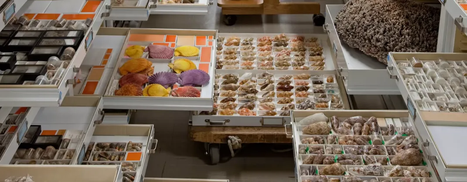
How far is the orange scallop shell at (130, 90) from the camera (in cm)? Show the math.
Endpoints: (114, 91), (142, 91)
Real size: about 18.5 cm
Size in the image = 142 - 114 = 28 px
Focal length: about 510 px
Depth = focal length * real size / size in the image = 510 * 18.5 / 28 = 337.0 cm
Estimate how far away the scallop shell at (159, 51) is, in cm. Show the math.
Endpoints: (144, 50), (174, 52)
Real size: about 22.4 cm
Size in the image = sqrt((174 - 144)^2 + (52 - 50)^2) = 30 px
Depth = focal length * real size / size in the image = 510 * 22.4 / 30 = 380.8 cm
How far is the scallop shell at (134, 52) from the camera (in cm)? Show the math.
Endpoints: (124, 51), (144, 51)
Real size: about 15.1 cm
Size in the image = 144 - 124 = 20 px
Depth = focal length * real size / size in the image = 510 * 15.1 / 20 = 385.1 cm
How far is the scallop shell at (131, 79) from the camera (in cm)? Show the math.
Endpoints: (118, 80), (147, 78)
Real size: about 20.3 cm
Size in the image = sqrt((147 - 118)^2 + (80 - 78)^2) = 29 px
Depth = focal length * real size / size in the image = 510 * 20.3 / 29 = 357.0 cm
